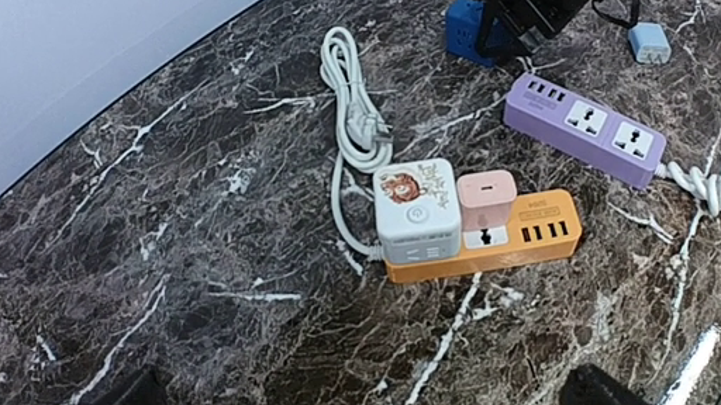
If you kept only the pixel columns with index below width / 2, would the orange plastic power strip near <544, 225> still be visible?
no
If a tag for the gripper must sit beside it facing the orange plastic power strip near <544, 225>, should it go on the gripper's left or right side?
right
Someone directly in front of the camera, looking back at it, wants to face the pink plug near <487, 194>. Should they turn left or right?
left
Which direction, right or left, do you sweep the pink plug near <487, 194> to get it farther from the gripper, as the camera sees it?
right
